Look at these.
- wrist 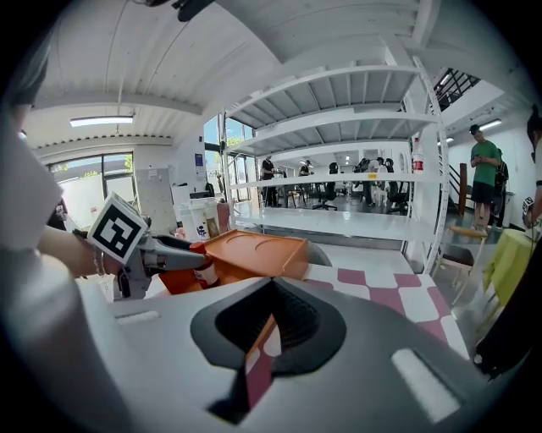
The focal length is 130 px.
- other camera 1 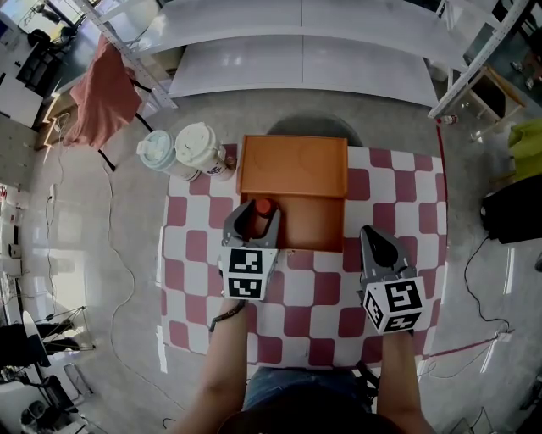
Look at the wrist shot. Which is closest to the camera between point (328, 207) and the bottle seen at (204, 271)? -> The bottle seen at (204, 271).
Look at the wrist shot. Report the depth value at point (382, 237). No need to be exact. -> Approx. 699 mm.
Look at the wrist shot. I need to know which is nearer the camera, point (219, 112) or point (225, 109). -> Point (225, 109).
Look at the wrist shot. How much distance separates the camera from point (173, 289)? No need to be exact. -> Approx. 205 mm.
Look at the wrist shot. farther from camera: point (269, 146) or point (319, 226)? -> Point (269, 146).
